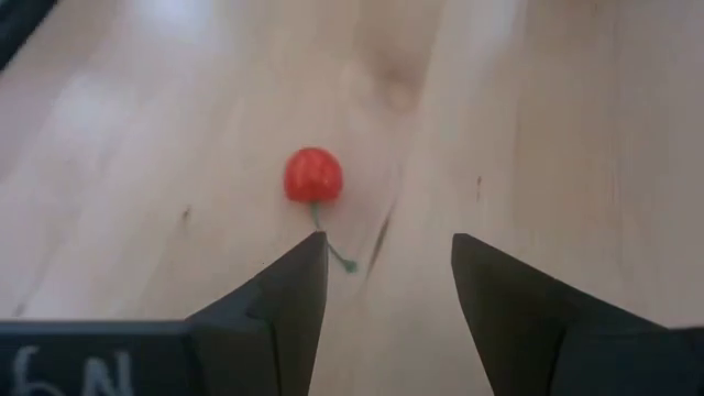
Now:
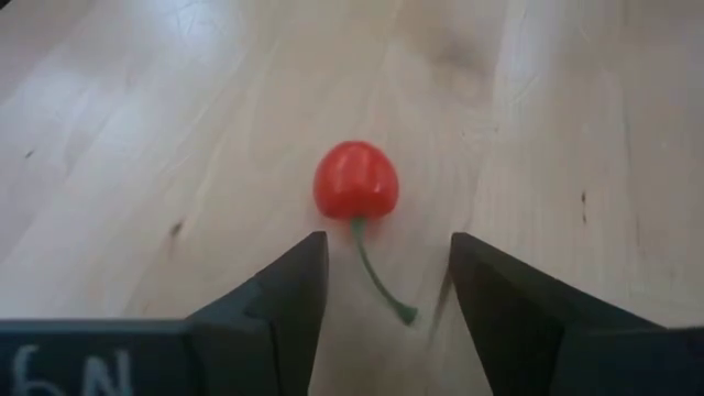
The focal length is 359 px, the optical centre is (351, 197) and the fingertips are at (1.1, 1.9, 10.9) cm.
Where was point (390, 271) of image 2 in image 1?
[338, 236]
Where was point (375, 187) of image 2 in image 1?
[325, 181]
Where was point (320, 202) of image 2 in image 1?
[287, 192]
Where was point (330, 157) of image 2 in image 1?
[294, 159]
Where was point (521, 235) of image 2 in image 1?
[432, 209]
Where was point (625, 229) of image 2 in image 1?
[504, 203]
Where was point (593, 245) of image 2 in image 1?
[481, 214]
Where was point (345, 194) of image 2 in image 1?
[304, 187]
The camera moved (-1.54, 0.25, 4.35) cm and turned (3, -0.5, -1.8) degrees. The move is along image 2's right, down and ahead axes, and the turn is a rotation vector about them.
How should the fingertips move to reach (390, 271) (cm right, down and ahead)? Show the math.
Same point in image 1: (338, 236)
Lens distortion: small
Corrected for the turn = (338, 236) rotated by (-3, 0.5, 1.8) degrees = (340, 255)
Parallax in x = 340 − 390 = -50 px
Pixels from centre = 340 − 351 = -11 px
Depth = (focal length × move right − pixels from centre × move ahead) / parallax = (359 × (-1.54) − (-11) × 4.35) / (-50) = (-552.86 − (-47.85)) / (-50) = -505.01 / (-50) = 10.1 cm
Right of the camera = (x − centre x) × depth / focal length = (390 − 351) × 10.1 / 359 = 1.1 cm
Down from the camera = (y − centre y) × depth / focal length = (271 − 197) × 10.1 / 359 = 2.1 cm
Offset = (right, down, depth) − fingertips = (1.1, 2.1, 10.1) − (1.1, 1.9, 10.9) = (0.0, 0.2, -0.8) cm
If I closed now, would that point be between the fingertips? yes
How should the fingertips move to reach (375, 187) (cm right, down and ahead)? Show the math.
Same point in image 1: (325, 181)
Lens distortion: small
Corrected for the turn = (325, 181) rotated by (-3, 0.5, 1.8) degrees = (328, 199)
Parallax in x = 328 − 375 = -47 px
Pixels from centre = 328 − 351 = -23 px
Depth = (focal length × move right − pixels from centre × move ahead) / parallax = (359 × (-1.54) − (-23) × 4.35) / (-47) = (-552.86 − (-100.05)) / (-47) = -452.81 / (-47) = 9.6 cm
Right of the camera = (x − centre x) × depth / focal length = (375 − 351) × 9.6 / 359 = 0.6 cm
Down from the camera = (y − centre y) × depth / focal length = (187 − 197) × 9.6 / 359 = -0.3 cm
Offset = (right, down, depth) − fingertips = (0.6, -0.3, 9.6) − (1.1, 1.9, 10.9) = (-0.5, -2.2, -1.3) cm
If I closed now, would that point be between the fingertips? no
